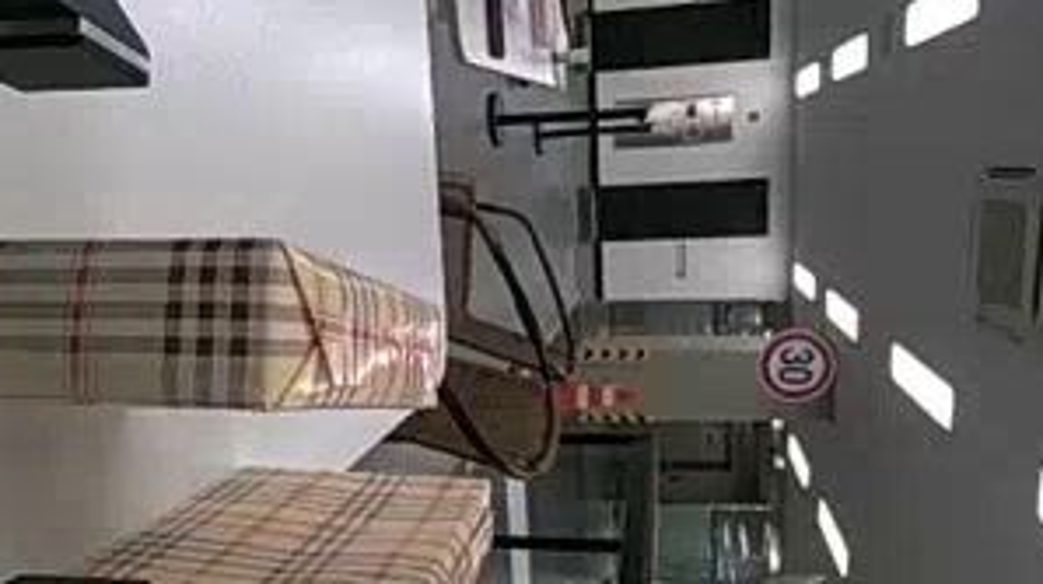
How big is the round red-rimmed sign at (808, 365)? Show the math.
Real size ≈ 43.4 cm
Edge pixels: (761, 365), (834, 365)
Size in pixels = 834 - 761 = 73 px
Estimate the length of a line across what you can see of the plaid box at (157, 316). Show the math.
Real size ≈ 2.8 cm
Edge pixels: (157, 243), (157, 403)
Size in pixels = 403 - 243 = 160 px
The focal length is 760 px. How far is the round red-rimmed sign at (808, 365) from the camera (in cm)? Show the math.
Depth = focal length · real size / size in pixels = 760 · 43.4 / 73 = 451.8 cm
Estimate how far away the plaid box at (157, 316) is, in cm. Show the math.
Depth = focal length · real size / size in pixels = 760 · 2.8 / 160 = 13.3 cm
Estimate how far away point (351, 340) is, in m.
0.155
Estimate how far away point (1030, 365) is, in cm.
357.8
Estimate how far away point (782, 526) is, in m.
9.141
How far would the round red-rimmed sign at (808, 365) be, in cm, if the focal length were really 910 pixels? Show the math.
Depth = focal length · real size / size in pixels = 910 · 43.4 / 73 = 541.0 cm
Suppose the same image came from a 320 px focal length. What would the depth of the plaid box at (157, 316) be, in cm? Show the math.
Depth = focal length · real size / size in pixels = 320 · 2.8 / 160 = 5.6 cm
